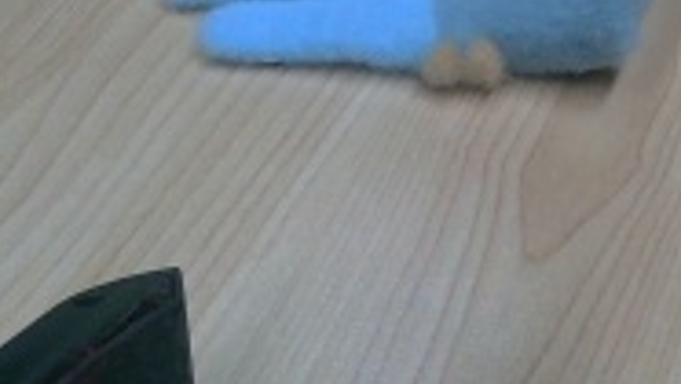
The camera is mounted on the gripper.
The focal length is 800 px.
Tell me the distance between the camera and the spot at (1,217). 17.9 cm
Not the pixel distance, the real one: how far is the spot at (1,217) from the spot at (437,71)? 9.7 cm
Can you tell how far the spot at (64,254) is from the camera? 16.9 cm
